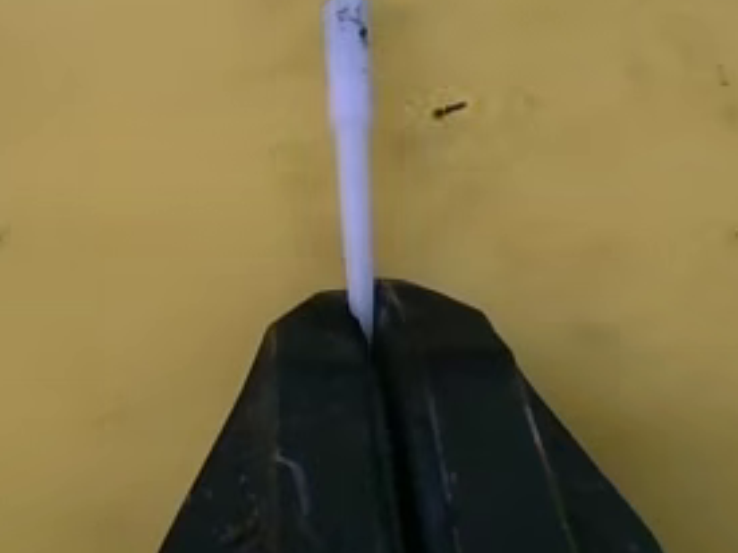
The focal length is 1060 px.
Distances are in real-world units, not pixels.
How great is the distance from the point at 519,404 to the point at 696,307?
0.04 m

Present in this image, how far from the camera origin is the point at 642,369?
0.354 ft

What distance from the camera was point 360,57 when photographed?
114mm

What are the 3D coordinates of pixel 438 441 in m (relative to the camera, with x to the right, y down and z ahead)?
(0.005, 0.011, 0.074)

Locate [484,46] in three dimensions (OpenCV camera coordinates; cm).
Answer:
(1.3, -2.6, 12.0)

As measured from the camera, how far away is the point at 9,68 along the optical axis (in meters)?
0.12

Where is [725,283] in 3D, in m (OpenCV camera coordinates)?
(0.037, 0.001, 0.112)

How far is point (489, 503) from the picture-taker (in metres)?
0.07

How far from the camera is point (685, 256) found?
0.370 feet

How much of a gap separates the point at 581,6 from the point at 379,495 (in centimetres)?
7.4

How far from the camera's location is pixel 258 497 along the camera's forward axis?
71mm

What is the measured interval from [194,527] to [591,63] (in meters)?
0.07

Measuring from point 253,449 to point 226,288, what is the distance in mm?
35

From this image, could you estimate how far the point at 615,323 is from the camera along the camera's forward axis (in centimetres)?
10.9

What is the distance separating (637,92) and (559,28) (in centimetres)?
1.2

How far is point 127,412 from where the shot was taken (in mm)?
102

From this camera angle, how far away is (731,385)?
10.8 centimetres
